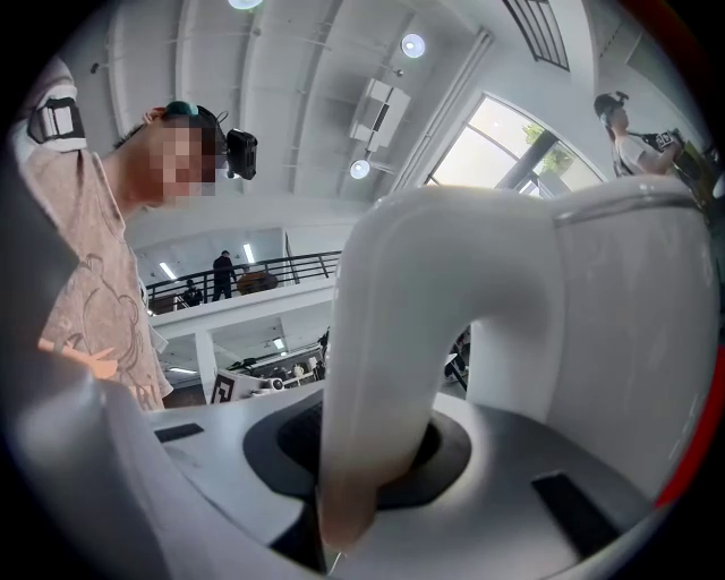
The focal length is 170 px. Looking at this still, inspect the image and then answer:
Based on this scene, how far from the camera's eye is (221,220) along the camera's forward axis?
330.3 cm

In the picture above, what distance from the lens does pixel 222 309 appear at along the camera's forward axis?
91.89 inches

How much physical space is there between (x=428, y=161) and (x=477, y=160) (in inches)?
43.82

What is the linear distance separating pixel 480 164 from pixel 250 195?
5516mm

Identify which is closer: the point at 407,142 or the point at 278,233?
the point at 407,142

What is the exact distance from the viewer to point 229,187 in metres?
3.273

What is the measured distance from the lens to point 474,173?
2.885 metres

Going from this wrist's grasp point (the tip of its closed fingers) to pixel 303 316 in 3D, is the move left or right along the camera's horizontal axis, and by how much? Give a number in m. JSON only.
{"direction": "left", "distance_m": 1.236}

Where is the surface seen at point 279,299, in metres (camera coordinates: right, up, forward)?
(-1.478, -0.196, 2.831)

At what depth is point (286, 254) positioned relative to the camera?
4.893 meters

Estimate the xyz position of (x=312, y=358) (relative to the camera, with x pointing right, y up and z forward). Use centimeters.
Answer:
(-87.7, -120.5, 275.3)

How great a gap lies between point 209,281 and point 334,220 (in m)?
3.308

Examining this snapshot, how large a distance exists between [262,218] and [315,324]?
3014 mm

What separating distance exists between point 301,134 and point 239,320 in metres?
3.990

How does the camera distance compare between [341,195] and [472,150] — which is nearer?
[472,150]

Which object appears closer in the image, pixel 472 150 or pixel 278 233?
pixel 472 150

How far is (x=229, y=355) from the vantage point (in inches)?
146.45

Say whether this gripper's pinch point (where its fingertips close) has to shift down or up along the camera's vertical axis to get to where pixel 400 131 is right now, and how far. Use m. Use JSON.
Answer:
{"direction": "up", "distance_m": 4.021}

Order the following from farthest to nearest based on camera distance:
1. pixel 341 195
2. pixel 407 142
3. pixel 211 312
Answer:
pixel 341 195
pixel 407 142
pixel 211 312

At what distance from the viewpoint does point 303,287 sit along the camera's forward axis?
10.005 feet

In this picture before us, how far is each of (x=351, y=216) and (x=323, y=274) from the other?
6.887 feet

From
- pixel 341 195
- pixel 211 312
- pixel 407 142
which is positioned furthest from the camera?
pixel 341 195

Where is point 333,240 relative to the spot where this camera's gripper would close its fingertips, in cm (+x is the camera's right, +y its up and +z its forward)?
(-74.1, 126.6, 409.9)

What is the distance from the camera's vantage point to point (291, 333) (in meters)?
4.079

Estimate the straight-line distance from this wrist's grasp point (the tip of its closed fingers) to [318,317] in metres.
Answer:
3.954

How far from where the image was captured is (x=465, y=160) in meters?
2.930

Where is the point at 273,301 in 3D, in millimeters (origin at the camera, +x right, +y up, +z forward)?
(-1562, -233, 2778)
